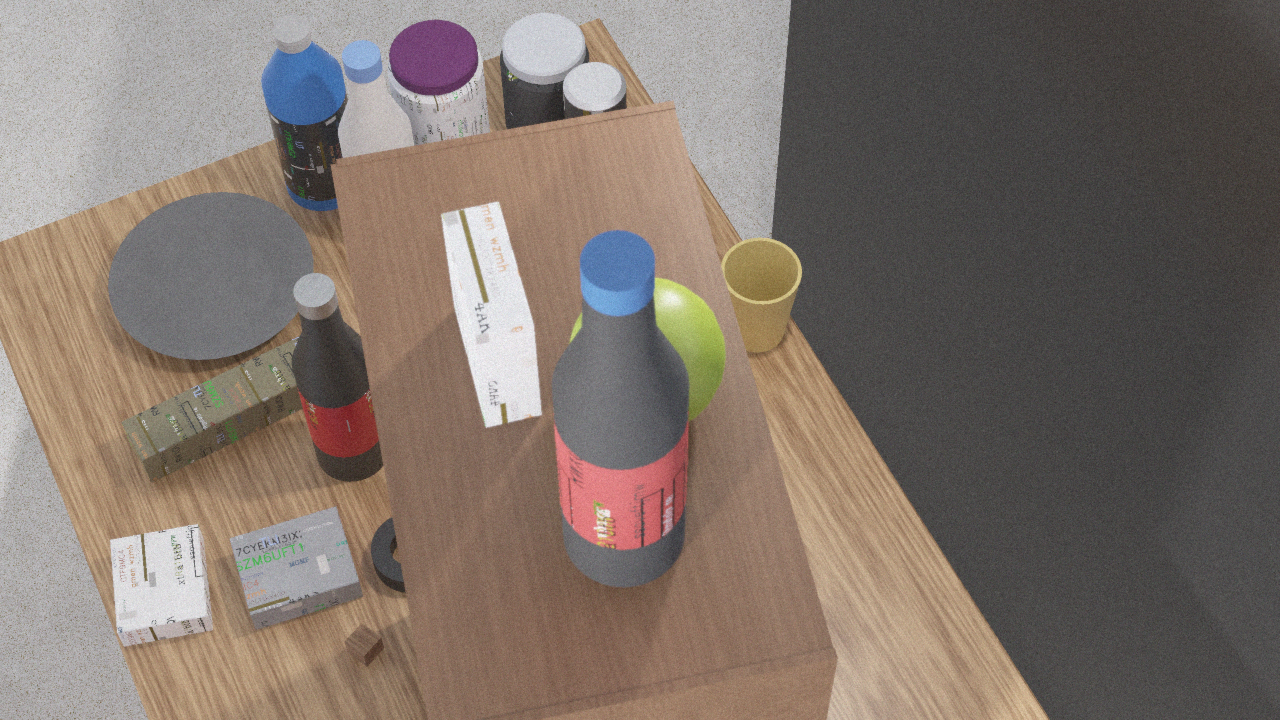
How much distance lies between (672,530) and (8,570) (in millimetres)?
1641

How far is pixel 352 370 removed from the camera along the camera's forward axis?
155.3 centimetres

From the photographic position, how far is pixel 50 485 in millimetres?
2480

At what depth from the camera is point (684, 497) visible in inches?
38.11

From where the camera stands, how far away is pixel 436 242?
1.109 meters

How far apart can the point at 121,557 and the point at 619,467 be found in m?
0.818

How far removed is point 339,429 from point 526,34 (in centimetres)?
40.3

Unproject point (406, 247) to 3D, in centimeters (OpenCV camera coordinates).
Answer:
(-12.5, -6.0, 110.7)

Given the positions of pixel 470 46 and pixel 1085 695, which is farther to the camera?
pixel 1085 695

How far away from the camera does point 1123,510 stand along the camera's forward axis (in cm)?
181.8

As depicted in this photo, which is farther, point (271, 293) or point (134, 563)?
point (271, 293)

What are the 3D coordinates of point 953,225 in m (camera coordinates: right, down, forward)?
(0.292, -0.125, 1.919)

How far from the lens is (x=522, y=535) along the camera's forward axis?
3.325 feet

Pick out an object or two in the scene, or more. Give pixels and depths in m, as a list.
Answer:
- cup (761, 281): 1.731 m
- plate (209, 275): 1.778 m

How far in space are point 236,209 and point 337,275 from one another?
0.110m

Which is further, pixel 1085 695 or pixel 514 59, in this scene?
pixel 1085 695

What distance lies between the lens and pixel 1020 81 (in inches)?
66.26

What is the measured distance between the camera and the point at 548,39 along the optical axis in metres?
1.777
